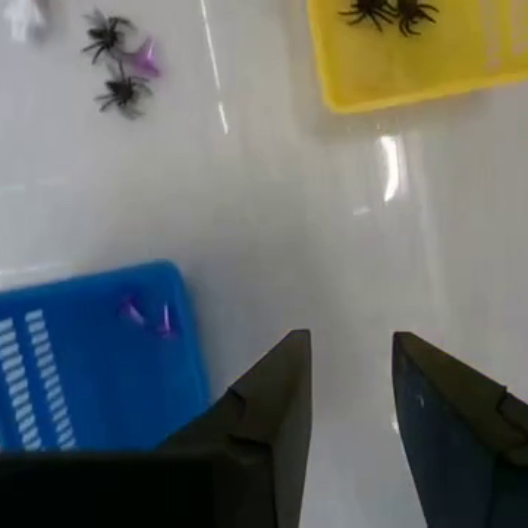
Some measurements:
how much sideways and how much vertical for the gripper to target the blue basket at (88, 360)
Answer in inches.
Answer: 5.9 inches to the left, 4.0 inches down
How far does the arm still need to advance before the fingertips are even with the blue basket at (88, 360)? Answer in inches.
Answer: 6.5 inches
